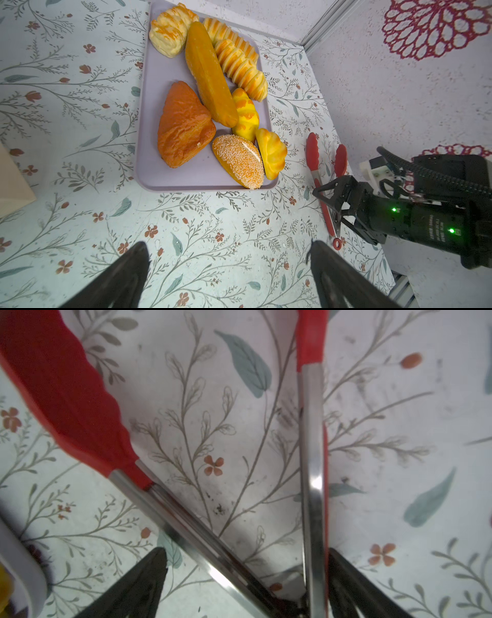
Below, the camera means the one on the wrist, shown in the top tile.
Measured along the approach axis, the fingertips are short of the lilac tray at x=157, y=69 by 29.4 centimetres.
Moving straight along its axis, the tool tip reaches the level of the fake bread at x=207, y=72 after 27.1 centimetres.
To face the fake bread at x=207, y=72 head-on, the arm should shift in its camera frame up.
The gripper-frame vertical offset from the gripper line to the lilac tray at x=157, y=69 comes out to 7.3 centimetres up.
